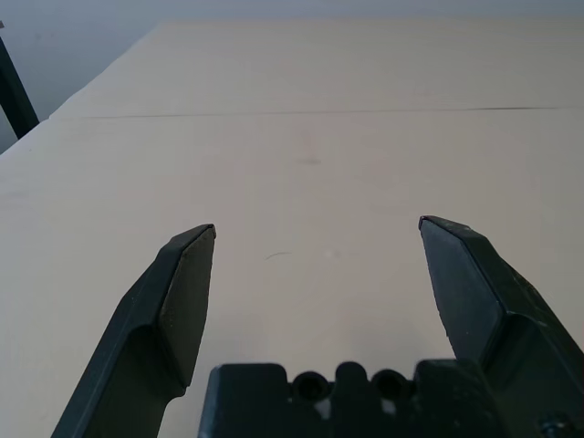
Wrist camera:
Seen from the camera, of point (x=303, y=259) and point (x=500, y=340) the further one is point (x=303, y=259).
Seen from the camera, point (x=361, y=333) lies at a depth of 18.3cm.
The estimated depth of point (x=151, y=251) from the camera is 22.9cm.
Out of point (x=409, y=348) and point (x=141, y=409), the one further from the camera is point (x=409, y=348).
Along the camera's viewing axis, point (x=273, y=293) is 20.3cm out.
